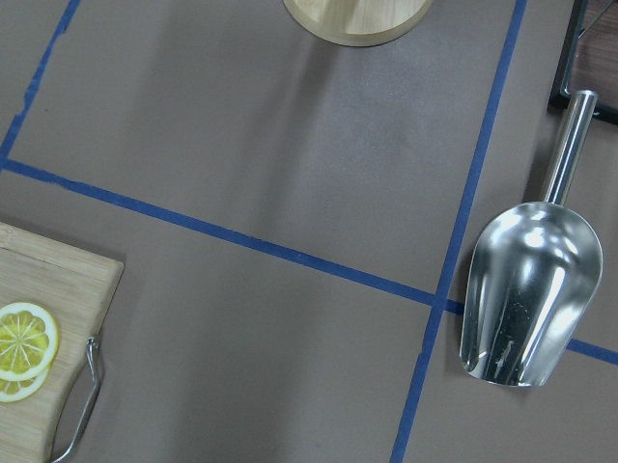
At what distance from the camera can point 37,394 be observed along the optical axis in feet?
1.12

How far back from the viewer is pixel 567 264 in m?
0.34

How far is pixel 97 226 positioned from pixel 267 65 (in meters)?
0.21

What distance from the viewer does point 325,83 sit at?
15.95 inches

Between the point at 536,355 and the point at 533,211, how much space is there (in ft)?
0.36

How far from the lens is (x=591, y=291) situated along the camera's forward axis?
335mm

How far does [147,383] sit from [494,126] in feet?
1.21

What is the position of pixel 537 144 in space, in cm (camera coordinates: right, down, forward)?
(20.2, -7.7, 39.7)

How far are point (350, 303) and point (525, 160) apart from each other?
0.20m

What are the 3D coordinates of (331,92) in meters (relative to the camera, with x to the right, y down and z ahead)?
(0.019, -0.125, 0.404)

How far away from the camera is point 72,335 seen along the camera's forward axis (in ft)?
1.15

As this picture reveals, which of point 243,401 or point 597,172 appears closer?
point 243,401

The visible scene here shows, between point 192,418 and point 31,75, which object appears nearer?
point 192,418

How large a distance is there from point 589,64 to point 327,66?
23.6 cm

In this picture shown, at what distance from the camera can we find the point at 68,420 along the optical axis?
1.155ft

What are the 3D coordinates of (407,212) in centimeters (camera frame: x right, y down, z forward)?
(8.4, -1.5, 38.5)

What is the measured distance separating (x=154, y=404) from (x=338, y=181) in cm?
23.7

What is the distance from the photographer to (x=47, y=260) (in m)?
0.36

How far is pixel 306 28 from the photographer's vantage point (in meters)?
0.41

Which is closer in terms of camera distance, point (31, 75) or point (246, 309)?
point (246, 309)

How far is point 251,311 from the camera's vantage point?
37.0 cm
